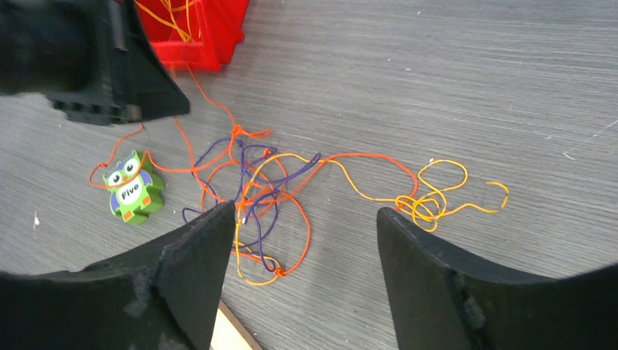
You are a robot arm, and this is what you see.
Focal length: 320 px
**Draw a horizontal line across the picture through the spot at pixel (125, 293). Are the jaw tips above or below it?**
Above.

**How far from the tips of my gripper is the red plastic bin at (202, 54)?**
24.4 cm.

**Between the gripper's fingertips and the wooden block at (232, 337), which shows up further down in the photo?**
The wooden block at (232, 337).

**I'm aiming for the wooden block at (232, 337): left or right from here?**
Left.

